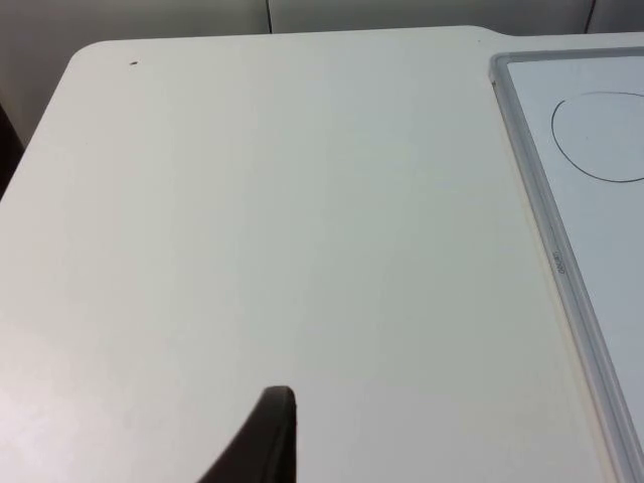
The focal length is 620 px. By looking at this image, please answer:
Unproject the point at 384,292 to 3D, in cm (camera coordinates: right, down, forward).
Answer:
(4.7, 3.1, 48.5)

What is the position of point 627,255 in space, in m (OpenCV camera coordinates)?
(0.237, 0.002, 0.488)

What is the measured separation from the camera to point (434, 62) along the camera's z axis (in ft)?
2.274

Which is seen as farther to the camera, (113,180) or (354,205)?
(113,180)

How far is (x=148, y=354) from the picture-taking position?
1.506ft

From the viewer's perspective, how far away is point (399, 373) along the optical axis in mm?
437

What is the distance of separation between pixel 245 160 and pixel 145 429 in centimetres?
27.9

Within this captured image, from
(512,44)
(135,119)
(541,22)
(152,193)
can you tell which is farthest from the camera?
(541,22)

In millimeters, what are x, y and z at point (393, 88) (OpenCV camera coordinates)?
(74, -177, 665)

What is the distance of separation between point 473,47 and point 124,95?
395 millimetres

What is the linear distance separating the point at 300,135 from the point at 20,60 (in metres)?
0.475

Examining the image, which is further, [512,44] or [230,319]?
[512,44]

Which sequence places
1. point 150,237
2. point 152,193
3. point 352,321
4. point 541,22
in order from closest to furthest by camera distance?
point 352,321, point 150,237, point 152,193, point 541,22

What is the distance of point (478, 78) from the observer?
2.190 feet

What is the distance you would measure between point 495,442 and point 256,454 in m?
0.350

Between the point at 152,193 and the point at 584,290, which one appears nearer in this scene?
the point at 584,290

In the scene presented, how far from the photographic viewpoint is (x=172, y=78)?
0.700 metres

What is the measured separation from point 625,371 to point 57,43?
78.0 centimetres

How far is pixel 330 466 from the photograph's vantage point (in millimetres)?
397

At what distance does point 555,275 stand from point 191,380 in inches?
11.32

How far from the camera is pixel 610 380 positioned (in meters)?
0.420

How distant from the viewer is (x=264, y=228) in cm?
53.7

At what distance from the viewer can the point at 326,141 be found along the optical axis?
61.1 cm
